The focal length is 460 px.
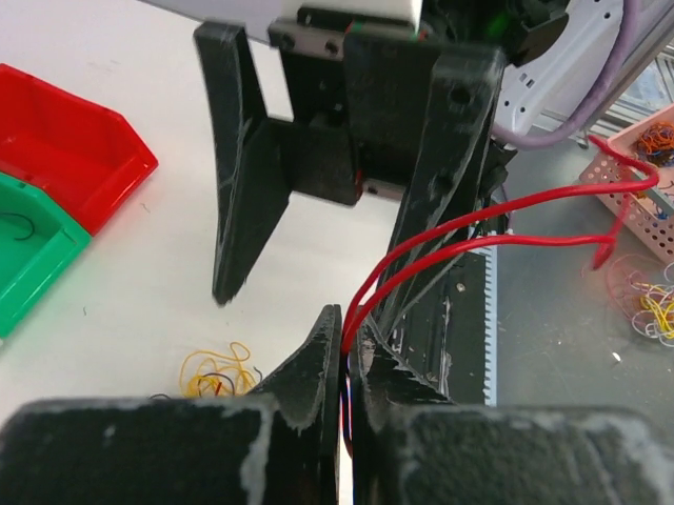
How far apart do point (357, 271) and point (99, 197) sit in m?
0.29

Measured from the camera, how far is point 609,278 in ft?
2.10

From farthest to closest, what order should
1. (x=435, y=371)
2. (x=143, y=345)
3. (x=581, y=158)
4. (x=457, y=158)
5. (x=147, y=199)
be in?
(x=581, y=158) > (x=147, y=199) > (x=435, y=371) > (x=143, y=345) > (x=457, y=158)

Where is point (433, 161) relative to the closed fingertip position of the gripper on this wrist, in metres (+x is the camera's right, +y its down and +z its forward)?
(0.033, -0.053, 0.018)

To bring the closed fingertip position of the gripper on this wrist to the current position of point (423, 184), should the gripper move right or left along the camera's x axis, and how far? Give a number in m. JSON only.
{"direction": "right", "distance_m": 0.030}

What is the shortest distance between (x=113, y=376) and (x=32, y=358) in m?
0.07

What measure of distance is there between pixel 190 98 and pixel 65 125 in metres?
0.17

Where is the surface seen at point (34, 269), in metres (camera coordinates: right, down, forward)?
(-0.276, 0.016, 0.421)

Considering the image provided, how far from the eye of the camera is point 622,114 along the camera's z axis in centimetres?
89.4

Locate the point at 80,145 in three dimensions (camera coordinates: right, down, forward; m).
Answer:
(-0.298, -0.124, 0.536)

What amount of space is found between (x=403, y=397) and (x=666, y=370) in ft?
2.19

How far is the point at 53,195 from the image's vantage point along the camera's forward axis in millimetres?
508

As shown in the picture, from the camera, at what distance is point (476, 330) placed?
21.30 inches

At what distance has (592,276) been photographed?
63.7 centimetres

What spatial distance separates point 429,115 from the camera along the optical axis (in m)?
0.16

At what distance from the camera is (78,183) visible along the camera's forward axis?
1.727 ft

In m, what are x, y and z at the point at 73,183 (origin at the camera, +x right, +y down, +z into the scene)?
(-0.300, -0.078, 0.524)

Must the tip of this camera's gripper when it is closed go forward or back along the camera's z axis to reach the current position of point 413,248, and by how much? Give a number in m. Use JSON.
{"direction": "forward", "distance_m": 0.025}

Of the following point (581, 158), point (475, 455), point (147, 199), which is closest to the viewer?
point (475, 455)

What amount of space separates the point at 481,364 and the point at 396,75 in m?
0.42

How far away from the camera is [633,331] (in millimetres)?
599

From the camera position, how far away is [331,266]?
0.55m

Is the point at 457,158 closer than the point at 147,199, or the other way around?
the point at 457,158

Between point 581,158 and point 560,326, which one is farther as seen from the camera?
point 581,158

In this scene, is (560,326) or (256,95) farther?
(560,326)

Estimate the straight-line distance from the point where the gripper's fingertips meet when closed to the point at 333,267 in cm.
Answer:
39.7

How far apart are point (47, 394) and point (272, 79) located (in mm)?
512
